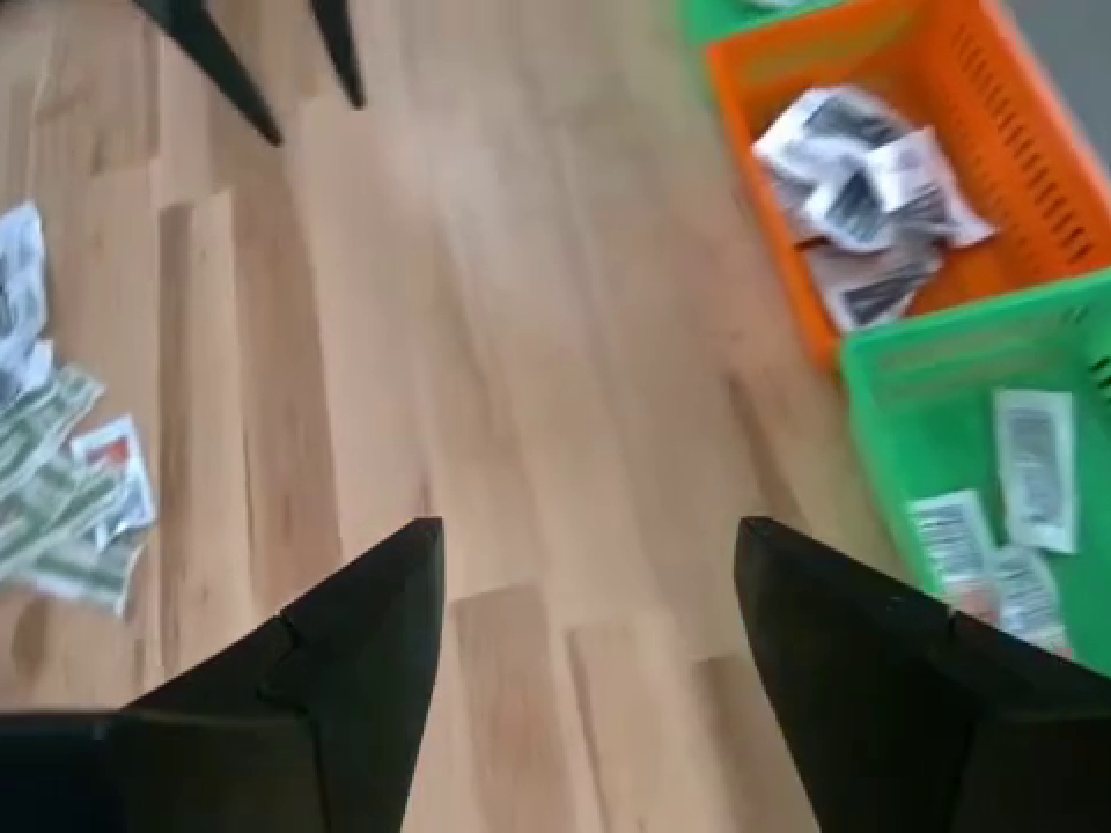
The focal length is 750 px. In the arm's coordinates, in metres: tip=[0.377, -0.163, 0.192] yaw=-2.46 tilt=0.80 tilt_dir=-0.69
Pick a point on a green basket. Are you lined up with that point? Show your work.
Green basket: at (1049, 489)
Where the gripper would land, going straight down: (659, 674)
Gap right in the picture ≈ 0.147 m
Gap up in the picture ≈ 0.061 m
Picture right, in the arm's axes = (cos(yaw), sin(yaw)) = (cos(-2.46), sin(-2.46)) = (-0.777, -0.630)
Picture up, in the arm's axes = (-sin(yaw), cos(yaw)) = (0.630, -0.777)
Move = gap right × picture right + gap up × picture up = 0.147 × (-0.777, -0.630) + 0.061 × (0.630, -0.777) = (-0.076, -0.140) m
Goal = tip + move = (0.377, -0.163) + (-0.076, -0.140) = (0.301, -0.303) m
Length of the move = √((-0.076)² + (-0.140)²) = 0.159 m
Lined up (within 0.02 m)? 0.159 ≥ 0.02, so no
